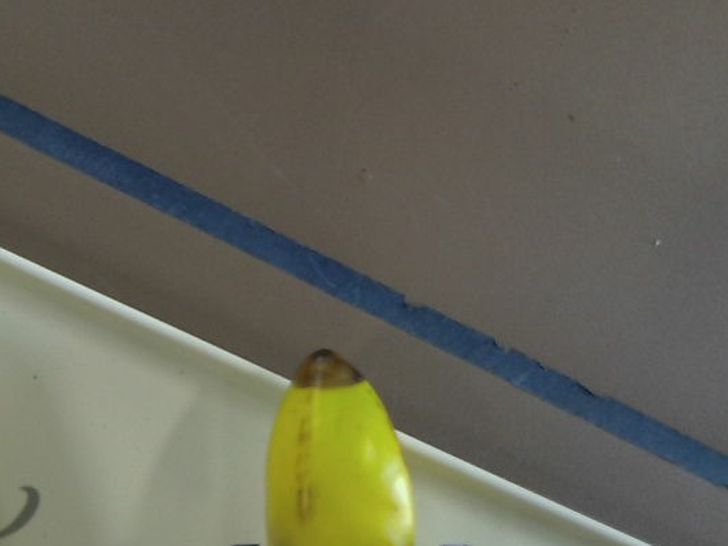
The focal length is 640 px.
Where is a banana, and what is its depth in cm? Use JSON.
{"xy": [339, 502], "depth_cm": 12.1}
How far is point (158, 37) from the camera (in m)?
0.192
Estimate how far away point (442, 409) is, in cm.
19.0
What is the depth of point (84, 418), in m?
0.175
